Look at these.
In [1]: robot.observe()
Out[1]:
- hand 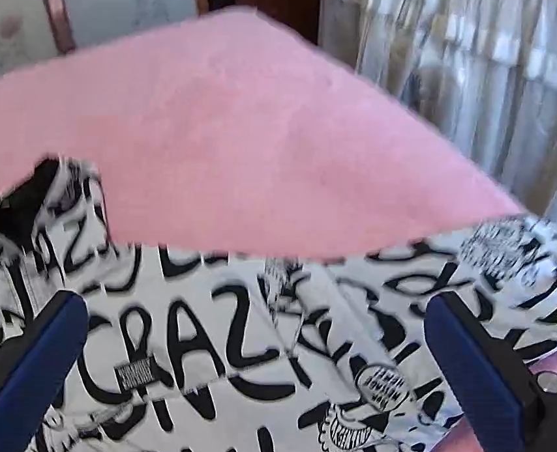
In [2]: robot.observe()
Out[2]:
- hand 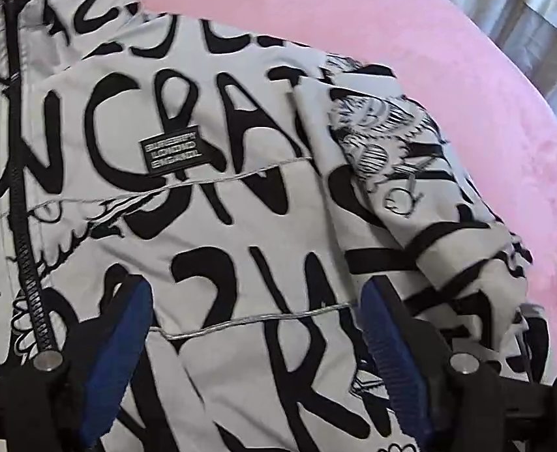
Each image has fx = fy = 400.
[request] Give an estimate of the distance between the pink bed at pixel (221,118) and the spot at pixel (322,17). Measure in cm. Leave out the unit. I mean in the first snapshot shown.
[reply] 137.8
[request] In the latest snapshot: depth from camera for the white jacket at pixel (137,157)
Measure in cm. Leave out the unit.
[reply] 28.4
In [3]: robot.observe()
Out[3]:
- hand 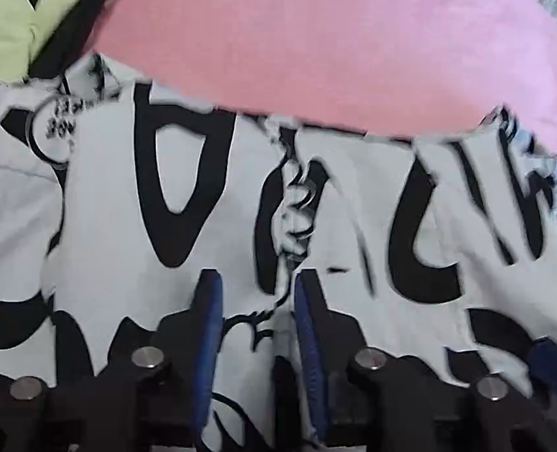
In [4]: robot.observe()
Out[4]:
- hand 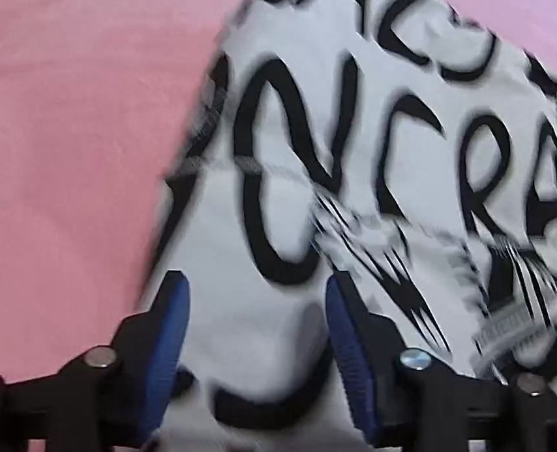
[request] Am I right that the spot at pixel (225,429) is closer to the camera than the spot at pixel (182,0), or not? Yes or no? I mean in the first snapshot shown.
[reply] Yes.
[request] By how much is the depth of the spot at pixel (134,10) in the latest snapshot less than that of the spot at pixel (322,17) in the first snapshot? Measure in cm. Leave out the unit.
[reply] 135.8
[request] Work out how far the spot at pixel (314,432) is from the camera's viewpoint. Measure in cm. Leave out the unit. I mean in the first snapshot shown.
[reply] 32.0
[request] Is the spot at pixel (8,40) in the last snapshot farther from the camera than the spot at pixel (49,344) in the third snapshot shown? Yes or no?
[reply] Yes.
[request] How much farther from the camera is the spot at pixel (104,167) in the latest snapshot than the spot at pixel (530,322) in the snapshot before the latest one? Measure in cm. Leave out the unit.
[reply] 11.6
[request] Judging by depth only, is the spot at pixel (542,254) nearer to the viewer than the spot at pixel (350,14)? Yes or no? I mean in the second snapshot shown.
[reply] Yes.
